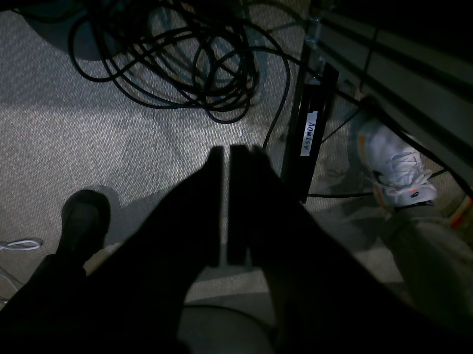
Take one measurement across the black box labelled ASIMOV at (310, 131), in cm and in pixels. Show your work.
Real span ≈ 7.8 cm
Edges: (289, 126), (323, 135)
Span in the image = sqrt((323 - 289)^2 + (135 - 126)^2) = 35 px
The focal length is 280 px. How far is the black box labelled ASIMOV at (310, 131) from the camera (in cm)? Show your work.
Distance = focal length * real span / span in the image = 280 * 7.8 / 35 = 62.4 cm
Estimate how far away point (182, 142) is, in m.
0.704
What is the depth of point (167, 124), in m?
0.680
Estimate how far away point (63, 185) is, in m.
0.789
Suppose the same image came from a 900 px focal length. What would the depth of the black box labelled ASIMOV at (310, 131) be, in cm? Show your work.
Distance = focal length * real span / span in the image = 900 * 7.8 / 35 = 200.6 cm
